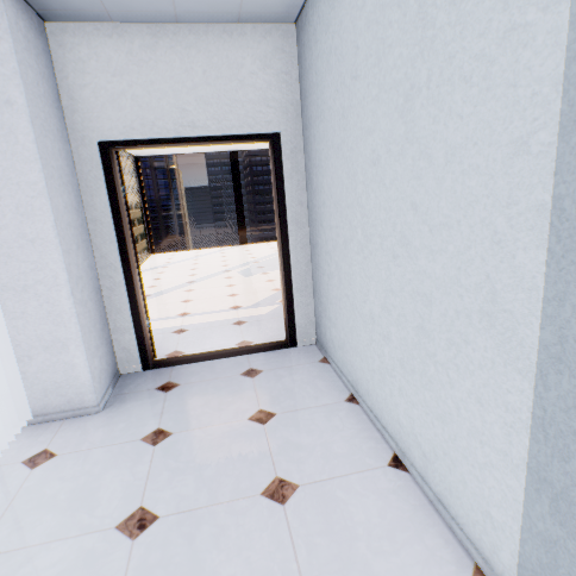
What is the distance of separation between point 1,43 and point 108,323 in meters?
2.21

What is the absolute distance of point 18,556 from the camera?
184 centimetres

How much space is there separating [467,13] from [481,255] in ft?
2.68

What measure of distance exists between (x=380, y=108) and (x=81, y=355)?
106 inches

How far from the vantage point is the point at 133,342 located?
3715 mm

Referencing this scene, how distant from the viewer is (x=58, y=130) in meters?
3.02

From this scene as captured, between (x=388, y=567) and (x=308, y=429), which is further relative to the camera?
(x=308, y=429)

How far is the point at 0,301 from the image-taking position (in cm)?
276

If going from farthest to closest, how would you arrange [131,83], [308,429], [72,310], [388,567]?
[131,83] → [72,310] → [308,429] → [388,567]

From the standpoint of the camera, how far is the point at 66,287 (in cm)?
282

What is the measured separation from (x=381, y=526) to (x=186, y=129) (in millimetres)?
3287

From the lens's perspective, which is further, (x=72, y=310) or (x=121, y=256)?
(x=121, y=256)

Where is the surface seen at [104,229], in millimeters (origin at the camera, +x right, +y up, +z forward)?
(-1640, 523, 3442)

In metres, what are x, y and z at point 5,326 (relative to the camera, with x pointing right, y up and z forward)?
(-2.05, -0.28, 2.80)

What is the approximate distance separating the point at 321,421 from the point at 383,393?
54cm

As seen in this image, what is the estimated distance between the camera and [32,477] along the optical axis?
2377mm

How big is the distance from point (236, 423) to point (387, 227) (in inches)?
68.6

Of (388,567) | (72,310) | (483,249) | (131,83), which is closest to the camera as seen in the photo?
(483,249)

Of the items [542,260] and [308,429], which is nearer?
[542,260]

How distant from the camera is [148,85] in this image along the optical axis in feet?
10.7

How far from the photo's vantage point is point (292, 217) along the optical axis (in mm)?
3744

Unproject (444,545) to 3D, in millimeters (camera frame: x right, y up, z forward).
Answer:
(706, -1162, 1685)

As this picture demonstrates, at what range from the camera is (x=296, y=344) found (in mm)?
4025
